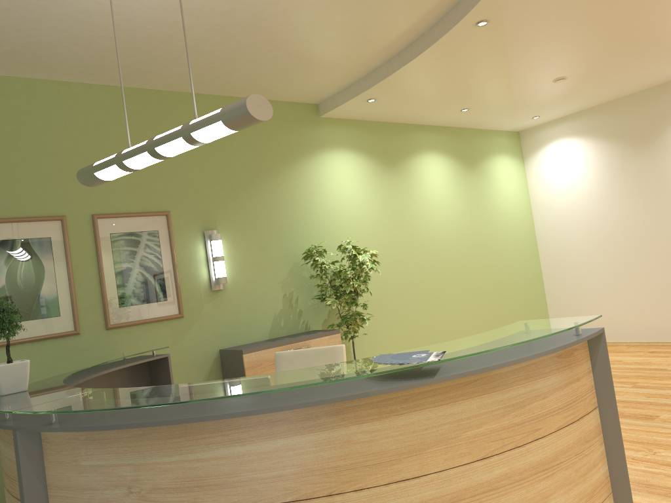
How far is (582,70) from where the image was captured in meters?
6.35

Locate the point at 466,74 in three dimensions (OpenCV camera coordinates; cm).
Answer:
(133, -180, 593)

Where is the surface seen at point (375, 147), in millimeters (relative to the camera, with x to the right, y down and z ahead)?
(488, -1286, 7150)

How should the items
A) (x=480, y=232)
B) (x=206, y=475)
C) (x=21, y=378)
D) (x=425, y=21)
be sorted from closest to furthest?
(x=206, y=475), (x=21, y=378), (x=425, y=21), (x=480, y=232)

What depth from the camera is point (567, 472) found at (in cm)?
240

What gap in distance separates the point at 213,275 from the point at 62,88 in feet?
6.88

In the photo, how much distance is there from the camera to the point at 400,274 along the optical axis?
7.13 meters

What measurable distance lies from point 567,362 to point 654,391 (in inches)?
145

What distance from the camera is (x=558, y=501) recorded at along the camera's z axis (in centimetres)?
234

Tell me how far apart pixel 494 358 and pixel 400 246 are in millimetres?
4920

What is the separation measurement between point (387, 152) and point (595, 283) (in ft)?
12.0

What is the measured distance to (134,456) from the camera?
6.98 feet

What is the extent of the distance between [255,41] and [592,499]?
4.00m

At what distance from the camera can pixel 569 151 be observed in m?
8.46

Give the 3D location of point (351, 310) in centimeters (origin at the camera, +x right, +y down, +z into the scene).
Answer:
(17, 62, 605)

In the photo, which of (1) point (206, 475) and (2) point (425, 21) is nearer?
(1) point (206, 475)

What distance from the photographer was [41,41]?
4.24m

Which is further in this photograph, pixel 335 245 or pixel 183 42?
pixel 335 245

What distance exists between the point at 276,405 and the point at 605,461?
1614 millimetres

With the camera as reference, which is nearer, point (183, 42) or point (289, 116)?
point (183, 42)

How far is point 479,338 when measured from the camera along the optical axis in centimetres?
251

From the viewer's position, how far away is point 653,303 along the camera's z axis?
25.3ft

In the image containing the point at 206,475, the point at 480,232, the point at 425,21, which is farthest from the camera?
the point at 480,232
